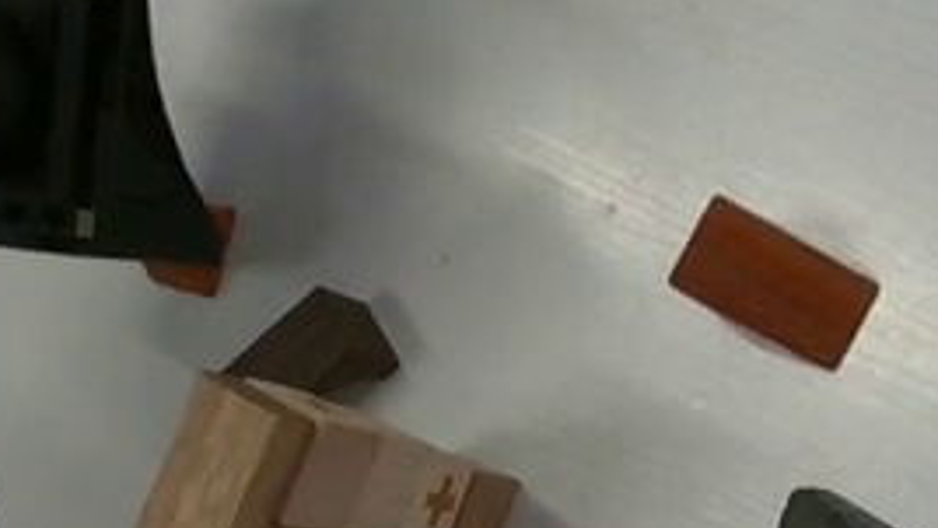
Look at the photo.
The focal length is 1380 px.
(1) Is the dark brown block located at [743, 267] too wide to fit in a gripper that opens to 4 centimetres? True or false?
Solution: False.
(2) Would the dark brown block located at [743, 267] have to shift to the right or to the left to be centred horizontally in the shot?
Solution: left
